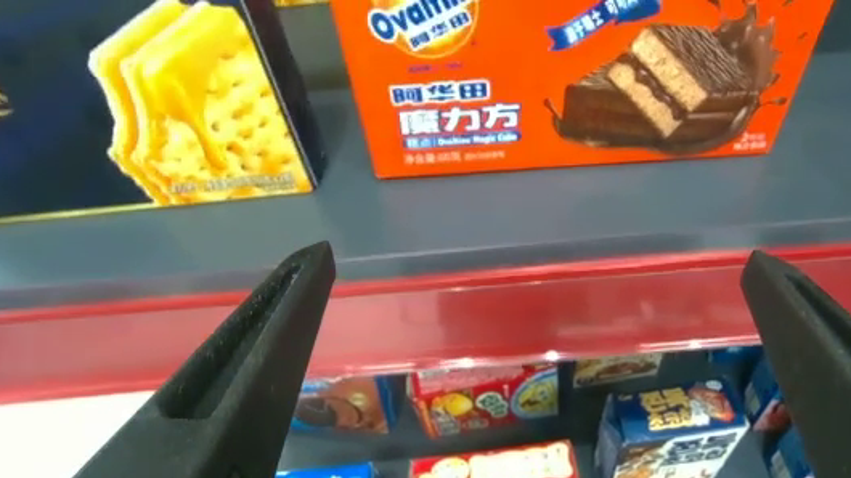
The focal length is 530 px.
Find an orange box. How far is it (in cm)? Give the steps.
Position in the image: (508, 85)
Endpoints: (354, 89), (795, 89)
Apparent size = 795 - 354 = 441 px
Physical size ≈ 17.0 cm
Distance from the camera = focal length * physical size / apparent size = 530 * 17.0 / 441 = 20.4 cm
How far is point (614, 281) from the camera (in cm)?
19.4
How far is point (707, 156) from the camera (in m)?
0.227
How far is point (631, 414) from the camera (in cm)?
40.4
